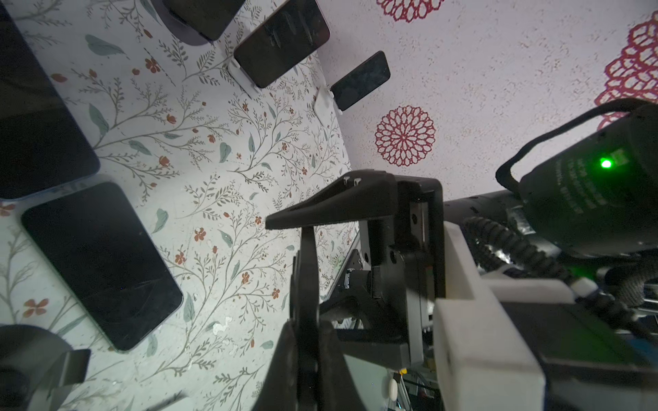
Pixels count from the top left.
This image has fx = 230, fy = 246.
the surface at x=319, y=110/the surface at x=132, y=333 farther from lens	surface at x=319, y=110
estimated depth of the surface at x=254, y=381 (metres)	0.342
camera-nearest of the surface at x=370, y=176 and the surface at x=296, y=385	surface at x=296, y=385
front-most of the surface at x=524, y=397, the surface at x=416, y=134	surface at x=524, y=397
